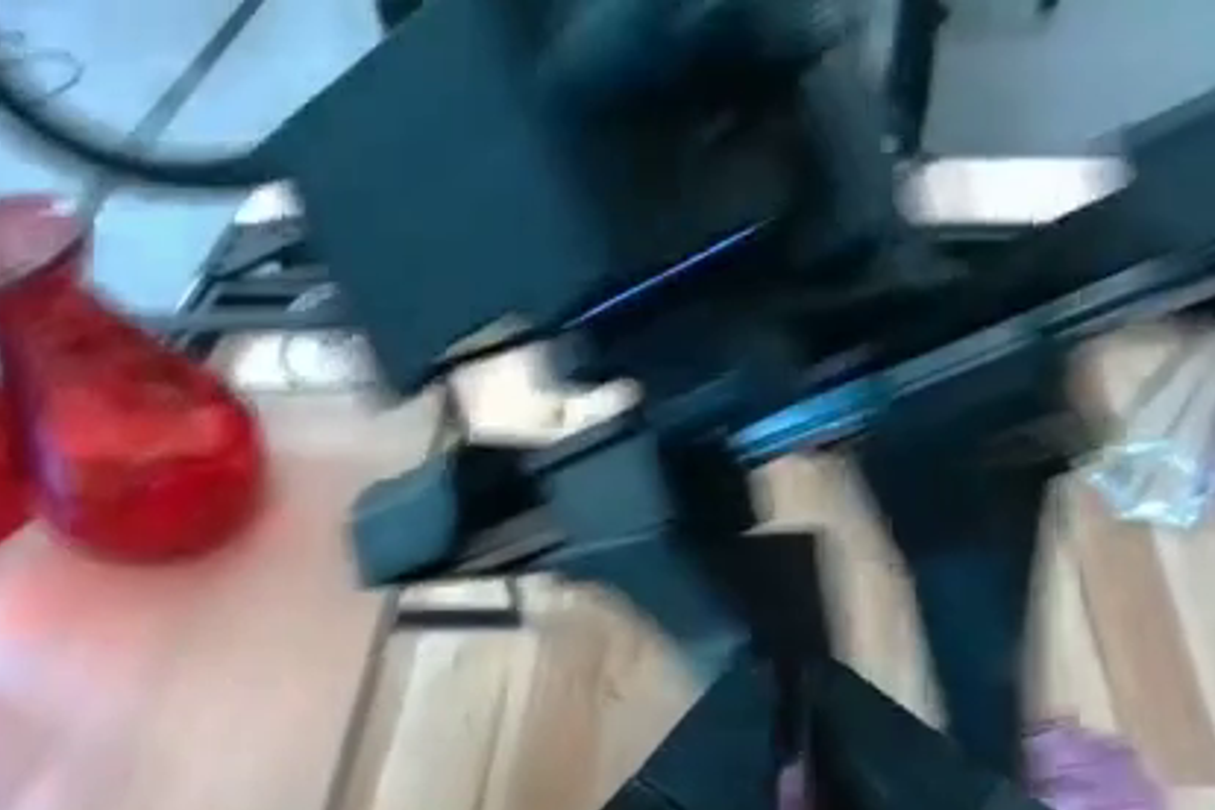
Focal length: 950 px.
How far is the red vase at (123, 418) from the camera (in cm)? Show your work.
Physical span ~ 10.5 cm
Edges: (13, 197), (190, 552)
Span in the image = sqrt((190 - 13)**2 + (552 - 197)**2) = 397 px
Distance = focal length * physical span / span in the image = 950 * 10.5 / 397 = 25.1 cm
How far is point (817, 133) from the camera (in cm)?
13.4
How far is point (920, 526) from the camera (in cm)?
13.5
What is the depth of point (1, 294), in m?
0.23
